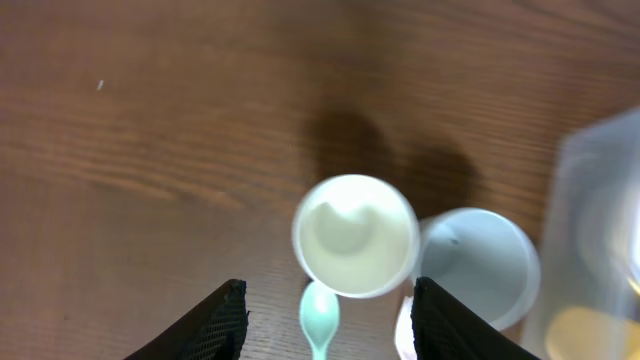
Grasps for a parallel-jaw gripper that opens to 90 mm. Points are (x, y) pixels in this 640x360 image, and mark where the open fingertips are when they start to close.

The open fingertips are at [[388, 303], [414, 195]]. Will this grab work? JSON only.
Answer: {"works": true}

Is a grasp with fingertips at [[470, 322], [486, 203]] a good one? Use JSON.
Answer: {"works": false, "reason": "off_balance"}

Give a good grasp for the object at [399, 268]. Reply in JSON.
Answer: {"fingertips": [[384, 299], [394, 175]]}

